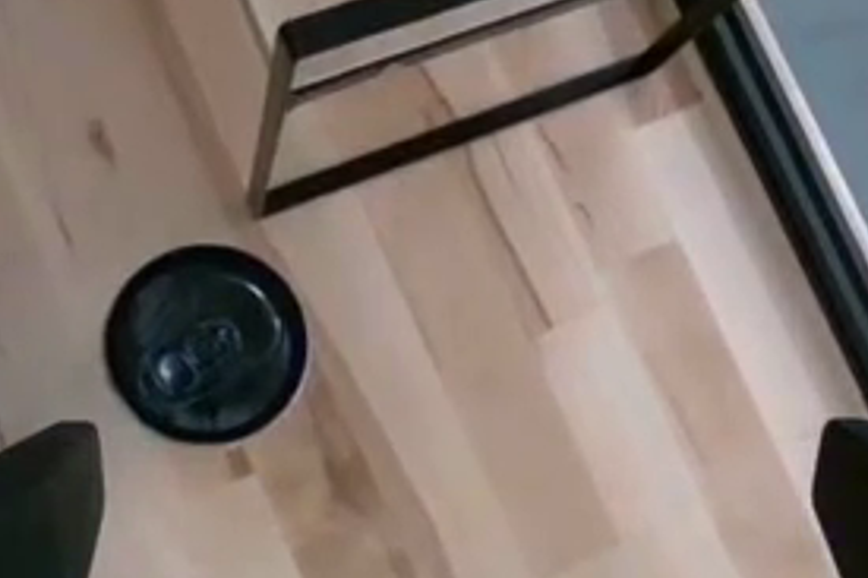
[request] The black-topped can at (209, 345) width?
Options: 5.4 centimetres | 1.4 centimetres | 2.8 centimetres
[reply] 5.4 centimetres
[request] What's the distance to the black-topped can at (209, 345) from the camera position?
Options: 56.8 centimetres | 27.8 centimetres
[reply] 27.8 centimetres
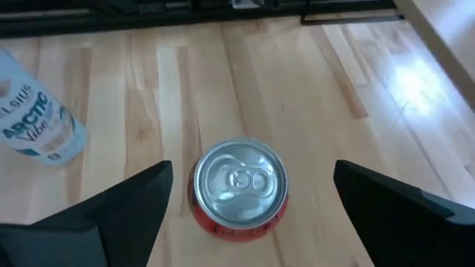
[request] The short red aluminium can at (240, 188) width?
Options: 10.3 centimetres | 5.7 centimetres
[reply] 5.7 centimetres
[request] What's the distance to the short red aluminium can at (240, 188) from the camera position?
Options: 13.7 centimetres | 19.5 centimetres
[reply] 13.7 centimetres
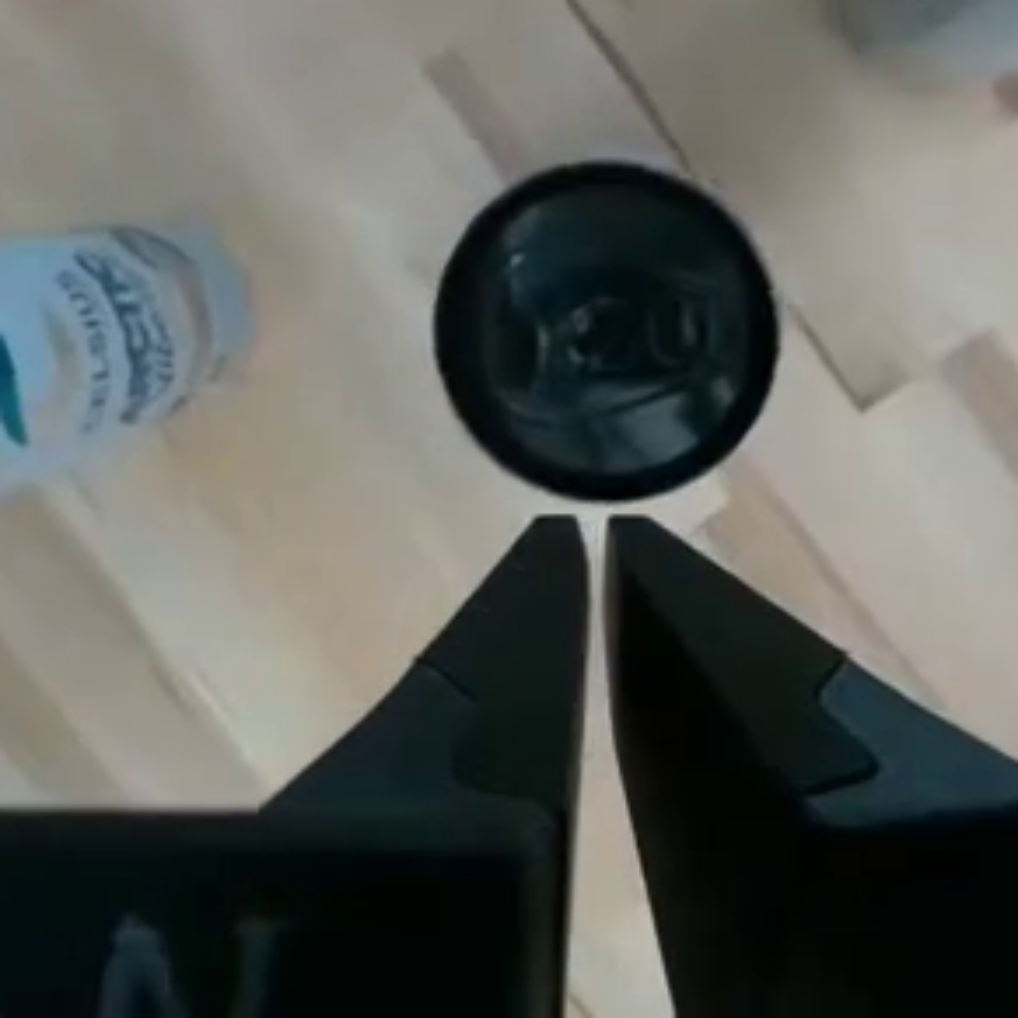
[request] The dark-topped can at (606, 337) width?
Options: 5.4 centimetres | 11.0 centimetres
[reply] 5.4 centimetres
[request] What's the distance to the dark-topped can at (606, 337) from the camera position?
Options: 6.4 centimetres | 10.7 centimetres | 18.0 centimetres
[reply] 18.0 centimetres
